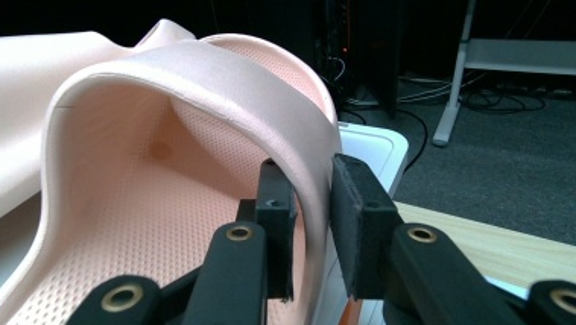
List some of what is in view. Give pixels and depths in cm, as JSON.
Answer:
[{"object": "thin strap wall", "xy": [184, 66], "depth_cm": 8.9}]

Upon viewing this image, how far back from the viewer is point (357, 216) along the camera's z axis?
74mm

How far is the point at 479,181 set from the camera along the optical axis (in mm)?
1391

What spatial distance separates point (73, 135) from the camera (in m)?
0.12

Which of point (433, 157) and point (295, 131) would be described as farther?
point (433, 157)

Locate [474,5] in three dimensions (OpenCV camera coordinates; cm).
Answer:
(83.3, -70.2, 147.5)

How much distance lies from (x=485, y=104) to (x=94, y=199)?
82.84 inches

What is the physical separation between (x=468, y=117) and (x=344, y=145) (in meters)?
1.80

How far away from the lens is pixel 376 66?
1.65 m

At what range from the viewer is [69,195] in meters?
0.13

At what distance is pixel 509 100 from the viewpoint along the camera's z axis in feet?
6.06

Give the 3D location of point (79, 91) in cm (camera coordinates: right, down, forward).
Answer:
(-6.1, -2.1, 9.4)

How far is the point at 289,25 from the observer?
147.4 cm

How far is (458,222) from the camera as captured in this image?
1.362 ft

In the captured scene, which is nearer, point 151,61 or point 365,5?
point 151,61

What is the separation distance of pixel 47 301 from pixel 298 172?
0.10m

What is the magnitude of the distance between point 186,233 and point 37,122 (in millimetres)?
130

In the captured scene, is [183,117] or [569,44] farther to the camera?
[569,44]
